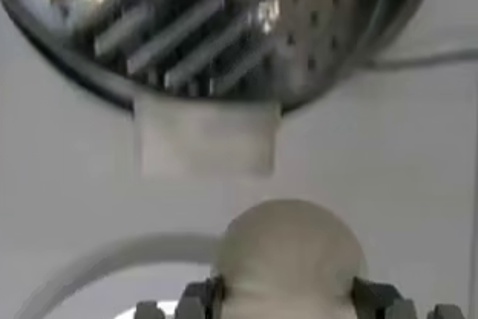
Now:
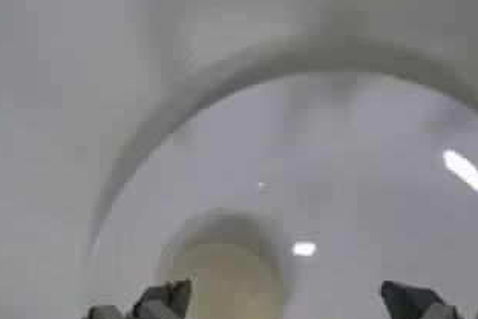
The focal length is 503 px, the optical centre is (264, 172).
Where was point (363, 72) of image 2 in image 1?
[173, 259]
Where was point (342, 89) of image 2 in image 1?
[158, 273]
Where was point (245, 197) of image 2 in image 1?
out of view
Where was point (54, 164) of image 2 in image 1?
out of view
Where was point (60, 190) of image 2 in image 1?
out of view
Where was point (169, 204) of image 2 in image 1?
out of view
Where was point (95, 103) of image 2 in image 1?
out of view
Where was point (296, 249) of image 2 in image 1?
out of view
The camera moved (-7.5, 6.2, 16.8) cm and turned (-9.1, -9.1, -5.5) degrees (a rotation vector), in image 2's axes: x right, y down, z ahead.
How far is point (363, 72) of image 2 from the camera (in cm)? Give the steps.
Match in image 1: (173, 259)
Lens distortion: small
Without the rotation = (173, 259) rotated by (9.1, 9.1, 5.5) degrees = (251, 172)
Disparity in x = 251 - 363 = -112 px
Pixels from centre = 251 - 264 = -13 px
Depth = (focal length · move right - pixels from centre · move ahead) / disparity = (503 · (-7.5) - (-13) · 16.8) / (-112) = (-3772.5 - (-218.4)) / (-112) = -3554.1 / (-112) = 31.7 cm
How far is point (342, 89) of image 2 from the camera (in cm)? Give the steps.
Match in image 1: (158, 273)
Lens distortion: small
Without the rotation = (158, 273) rotated by (9.1, 9.1, 5.5) degrees = (236, 184)
Disparity in x = 236 - 342 = -106 px
Pixels from centre = 236 - 264 = -28 px
Depth = (focal length · move right - pixels from centre · move ahead) / disparity = (503 · (-7.5) - (-28) · 16.8) / (-106) = (-3772.5 - (-470.4)) / (-106) = -3302.1 / (-106) = 31.2 cm
